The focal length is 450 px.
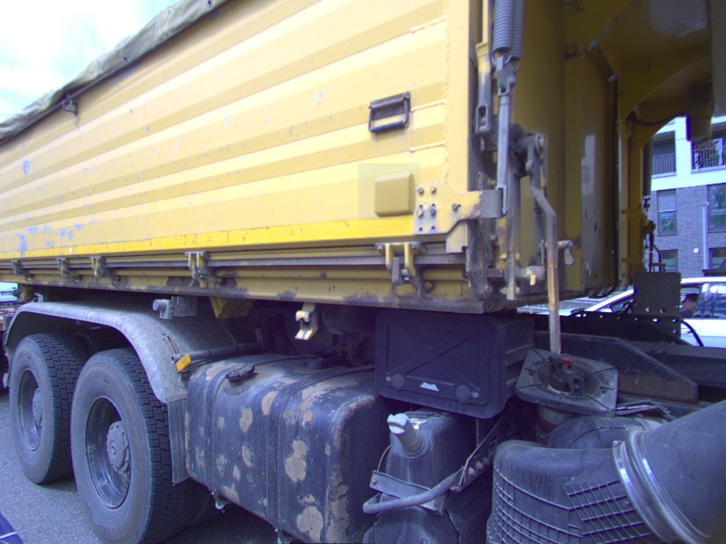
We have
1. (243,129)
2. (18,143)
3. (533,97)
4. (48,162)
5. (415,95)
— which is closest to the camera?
(415,95)

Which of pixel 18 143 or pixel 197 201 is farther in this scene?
pixel 18 143

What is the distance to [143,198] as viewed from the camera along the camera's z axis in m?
1.69

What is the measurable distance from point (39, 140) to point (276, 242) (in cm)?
235

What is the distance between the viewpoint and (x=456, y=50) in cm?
111

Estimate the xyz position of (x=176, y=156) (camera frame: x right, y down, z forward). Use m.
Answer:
(-0.66, -0.40, 1.54)

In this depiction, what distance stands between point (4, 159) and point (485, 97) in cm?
375

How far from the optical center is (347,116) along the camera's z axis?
1382 millimetres

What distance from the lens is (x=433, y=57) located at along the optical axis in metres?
1.12

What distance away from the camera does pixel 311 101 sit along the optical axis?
1.42 meters

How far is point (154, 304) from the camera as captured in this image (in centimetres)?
266

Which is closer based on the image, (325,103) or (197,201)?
(325,103)

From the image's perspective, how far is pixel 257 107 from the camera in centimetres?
142

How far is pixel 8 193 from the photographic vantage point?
124 inches

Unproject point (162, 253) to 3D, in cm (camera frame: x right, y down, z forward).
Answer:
(-105, -10, 229)

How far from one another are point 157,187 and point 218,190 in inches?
10.5

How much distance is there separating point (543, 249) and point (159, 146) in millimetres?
1355

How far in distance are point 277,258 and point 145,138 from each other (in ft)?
2.36

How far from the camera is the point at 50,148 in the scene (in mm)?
2618

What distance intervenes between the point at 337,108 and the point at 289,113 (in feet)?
0.55

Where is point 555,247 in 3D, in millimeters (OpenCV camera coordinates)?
(506, -63, 1240)

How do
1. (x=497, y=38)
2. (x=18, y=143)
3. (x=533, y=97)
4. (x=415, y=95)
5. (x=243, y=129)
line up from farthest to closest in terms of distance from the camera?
(x=18, y=143) → (x=243, y=129) → (x=533, y=97) → (x=415, y=95) → (x=497, y=38)

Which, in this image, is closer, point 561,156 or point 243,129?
point 561,156
